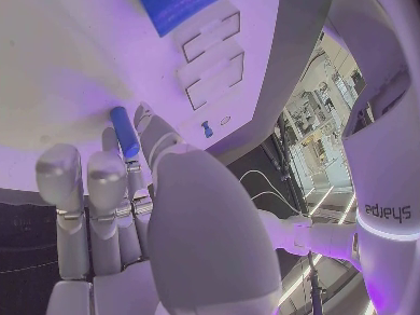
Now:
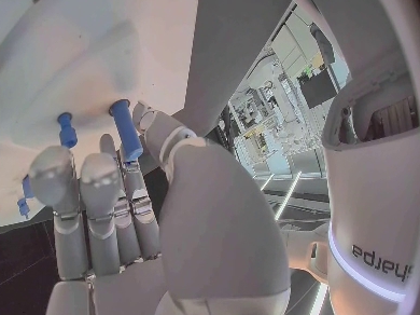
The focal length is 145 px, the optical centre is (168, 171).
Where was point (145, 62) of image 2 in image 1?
[239, 98]
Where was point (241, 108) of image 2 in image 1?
[297, 113]
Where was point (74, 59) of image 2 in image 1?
[217, 99]
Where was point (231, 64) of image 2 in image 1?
[281, 89]
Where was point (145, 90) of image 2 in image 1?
[236, 110]
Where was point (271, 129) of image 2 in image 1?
[330, 135]
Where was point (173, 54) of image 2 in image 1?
[251, 93]
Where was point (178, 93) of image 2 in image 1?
[250, 111]
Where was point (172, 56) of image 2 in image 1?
[250, 94]
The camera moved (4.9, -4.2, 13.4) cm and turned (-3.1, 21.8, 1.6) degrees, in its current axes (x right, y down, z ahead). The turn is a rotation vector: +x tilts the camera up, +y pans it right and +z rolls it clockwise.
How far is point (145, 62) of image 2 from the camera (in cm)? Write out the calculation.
Same point in image 1: (239, 98)
Lens distortion: too large to triangulate
Depth by eye ≈ 10.4 cm
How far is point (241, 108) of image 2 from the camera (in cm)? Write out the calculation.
Same point in image 1: (297, 113)
Lens distortion: too large to triangulate
Depth by eye ≈ 293.4 cm
